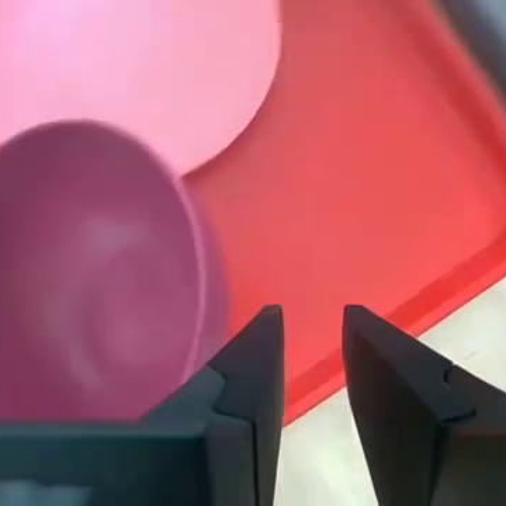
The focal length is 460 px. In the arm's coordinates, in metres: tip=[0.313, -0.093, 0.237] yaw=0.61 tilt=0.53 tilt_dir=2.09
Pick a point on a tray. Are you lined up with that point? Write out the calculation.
Tray: pixel (371, 194)
Spot straight below the gripper: (257, 326)
Error right in the picture: about 0.089 m
Error up in the picture: about 0.103 m
Picture right, in the arm's axes = (cos(yaw), sin(yaw)) = (cos(0.61), sin(0.61)) = (0.820, 0.573)
Picture up, in the arm's axes = (-sin(yaw), cos(yaw)) = (-0.573, 0.820)
Move = error right * picture right + error up * picture up = 0.089 * (0.820, 0.573) + 0.103 * (-0.573, 0.820) = (0.014, 0.135) m
Target = tip + move = (0.313, -0.093) + (0.014, 0.135) = (0.327, 0.042) m
Length of the move = sqrt(0.014^2 + 0.135^2) = 0.136 m
Lined up (within 0.02 m)? 0.136 >= 0.02, so no
